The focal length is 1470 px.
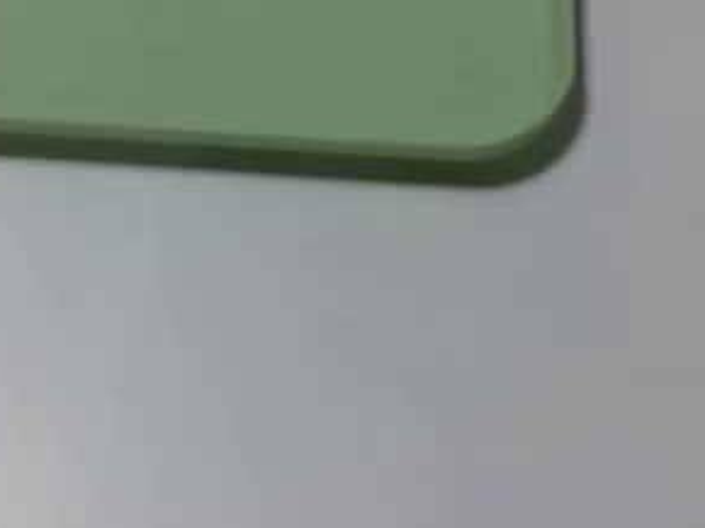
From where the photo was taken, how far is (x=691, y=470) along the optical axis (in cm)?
38.2

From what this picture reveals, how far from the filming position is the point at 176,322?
39.7 centimetres

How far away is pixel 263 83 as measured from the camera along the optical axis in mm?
431

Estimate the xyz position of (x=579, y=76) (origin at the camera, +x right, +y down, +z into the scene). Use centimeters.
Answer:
(6.7, -5.5, 43.8)

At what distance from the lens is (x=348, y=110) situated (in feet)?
1.40

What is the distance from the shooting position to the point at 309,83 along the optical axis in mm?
432

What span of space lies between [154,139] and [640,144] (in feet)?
0.46

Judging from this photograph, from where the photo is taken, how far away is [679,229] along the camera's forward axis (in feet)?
1.36

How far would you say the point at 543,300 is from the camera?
40.3 cm

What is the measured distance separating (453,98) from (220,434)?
4.77 inches

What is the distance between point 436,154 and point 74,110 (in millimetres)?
106

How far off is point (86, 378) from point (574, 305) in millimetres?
132

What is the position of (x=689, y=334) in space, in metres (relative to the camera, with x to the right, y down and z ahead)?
(0.089, 0.018, 0.400)

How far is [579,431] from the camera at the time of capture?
38.6cm

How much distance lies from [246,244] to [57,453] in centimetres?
7.6

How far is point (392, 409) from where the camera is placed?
0.39 meters

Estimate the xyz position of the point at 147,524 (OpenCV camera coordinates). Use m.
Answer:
(-0.051, 0.064, 0.371)

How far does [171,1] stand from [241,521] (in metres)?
0.16
